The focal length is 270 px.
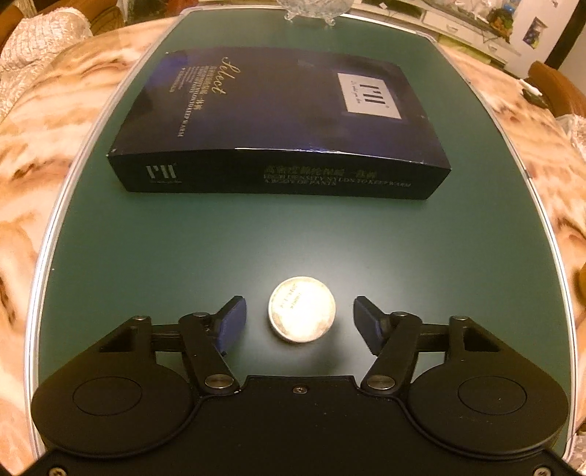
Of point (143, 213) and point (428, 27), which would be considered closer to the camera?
point (143, 213)

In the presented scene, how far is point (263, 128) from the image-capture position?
0.191m

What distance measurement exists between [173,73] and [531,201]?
46.7cm

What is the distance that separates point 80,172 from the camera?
21.4 cm

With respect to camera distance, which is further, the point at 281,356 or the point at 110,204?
the point at 110,204

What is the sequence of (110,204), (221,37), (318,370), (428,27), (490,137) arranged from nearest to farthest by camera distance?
1. (318,370)
2. (110,204)
3. (490,137)
4. (221,37)
5. (428,27)

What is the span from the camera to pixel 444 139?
0.969 feet

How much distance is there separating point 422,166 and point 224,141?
154mm

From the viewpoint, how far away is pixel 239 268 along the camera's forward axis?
0.196 m

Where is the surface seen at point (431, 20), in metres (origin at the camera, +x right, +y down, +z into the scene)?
(0.929, -1.516, 1.303)

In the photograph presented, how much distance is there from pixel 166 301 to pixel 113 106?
266 mm

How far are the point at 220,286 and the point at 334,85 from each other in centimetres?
20.2

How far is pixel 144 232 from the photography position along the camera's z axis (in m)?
0.197

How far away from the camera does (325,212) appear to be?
0.225 meters

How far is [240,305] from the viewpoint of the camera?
13.6cm

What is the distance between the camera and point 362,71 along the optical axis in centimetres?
24.9

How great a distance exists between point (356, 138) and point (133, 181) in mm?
185

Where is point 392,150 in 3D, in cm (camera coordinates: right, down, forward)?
(7.3, -6.7, 19.9)

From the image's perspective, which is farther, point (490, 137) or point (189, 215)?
point (490, 137)

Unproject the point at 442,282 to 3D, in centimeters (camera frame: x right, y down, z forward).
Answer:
(12.3, 4.0, 21.0)

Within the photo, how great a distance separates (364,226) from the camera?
224 mm

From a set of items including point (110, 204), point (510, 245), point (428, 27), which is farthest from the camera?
point (428, 27)

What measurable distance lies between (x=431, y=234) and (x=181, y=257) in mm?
213
